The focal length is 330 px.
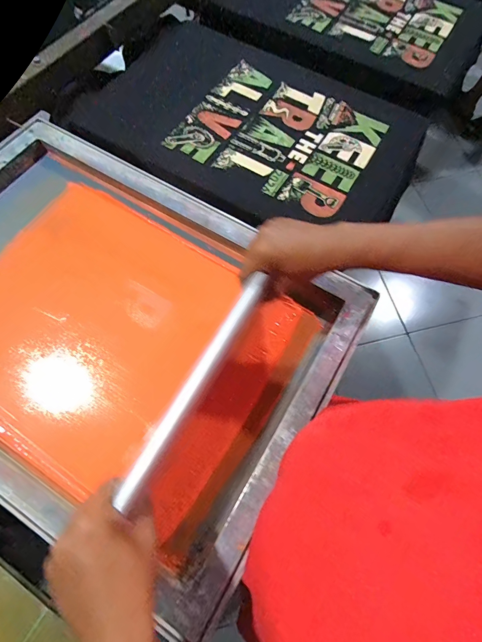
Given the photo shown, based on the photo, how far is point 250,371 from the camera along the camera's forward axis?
1.524ft

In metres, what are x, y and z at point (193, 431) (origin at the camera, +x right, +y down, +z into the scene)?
(-0.061, 0.142, 0.426)

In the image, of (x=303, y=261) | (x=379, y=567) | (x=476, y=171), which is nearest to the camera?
(x=379, y=567)

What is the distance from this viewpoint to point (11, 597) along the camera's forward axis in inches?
14.38

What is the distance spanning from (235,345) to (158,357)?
11.0cm

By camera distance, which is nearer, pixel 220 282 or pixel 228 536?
pixel 228 536

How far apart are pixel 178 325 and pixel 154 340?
0.040 m

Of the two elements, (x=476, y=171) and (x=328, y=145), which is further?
(x=476, y=171)

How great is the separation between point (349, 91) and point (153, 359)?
691mm

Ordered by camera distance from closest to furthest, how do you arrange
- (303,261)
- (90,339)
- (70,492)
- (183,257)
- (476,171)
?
(303,261) < (70,492) < (90,339) < (183,257) < (476,171)

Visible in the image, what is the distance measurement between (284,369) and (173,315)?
0.593 ft

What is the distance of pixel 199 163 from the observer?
610 millimetres

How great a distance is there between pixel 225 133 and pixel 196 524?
646 mm

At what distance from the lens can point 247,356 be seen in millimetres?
470

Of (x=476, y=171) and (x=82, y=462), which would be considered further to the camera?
(x=476, y=171)

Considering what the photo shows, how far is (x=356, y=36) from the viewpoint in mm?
780

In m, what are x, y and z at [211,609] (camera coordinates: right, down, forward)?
(-0.031, 0.303, 0.348)

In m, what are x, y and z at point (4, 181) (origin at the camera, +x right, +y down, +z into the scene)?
(-0.400, -0.235, 0.560)

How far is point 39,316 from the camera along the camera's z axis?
491 mm

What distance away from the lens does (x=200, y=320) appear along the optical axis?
49.5 cm

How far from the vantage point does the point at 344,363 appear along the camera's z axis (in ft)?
1.470

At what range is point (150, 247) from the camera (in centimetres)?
53.5

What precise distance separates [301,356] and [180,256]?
0.791 feet
